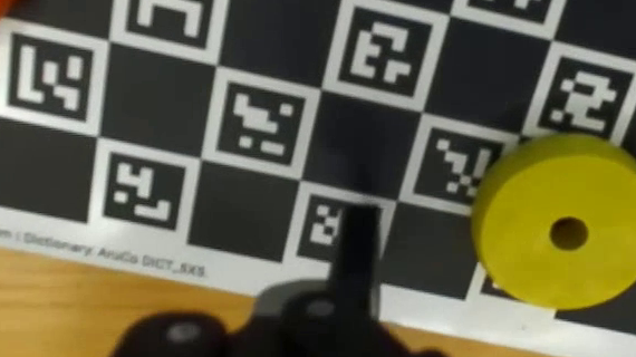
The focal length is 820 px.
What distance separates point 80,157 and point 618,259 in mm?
108

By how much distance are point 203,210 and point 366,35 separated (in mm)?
50

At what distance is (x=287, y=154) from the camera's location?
0.536ft

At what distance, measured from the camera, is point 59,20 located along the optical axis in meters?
0.155

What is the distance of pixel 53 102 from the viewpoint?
0.162m

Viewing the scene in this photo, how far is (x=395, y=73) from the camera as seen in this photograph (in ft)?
0.505

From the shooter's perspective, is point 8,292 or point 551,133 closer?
point 551,133

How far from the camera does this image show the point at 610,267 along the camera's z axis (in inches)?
6.20

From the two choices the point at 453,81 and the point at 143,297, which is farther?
the point at 143,297

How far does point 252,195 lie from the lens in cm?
16.8

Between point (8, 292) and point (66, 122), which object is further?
point (8, 292)

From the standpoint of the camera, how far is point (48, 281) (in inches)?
7.40

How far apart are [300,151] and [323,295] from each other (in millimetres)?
47

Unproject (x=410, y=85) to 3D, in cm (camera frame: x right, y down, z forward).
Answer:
(1.8, -1.8, 15.5)

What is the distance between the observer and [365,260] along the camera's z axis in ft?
0.450

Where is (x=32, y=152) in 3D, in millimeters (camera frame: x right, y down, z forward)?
(-55, -5, 167)
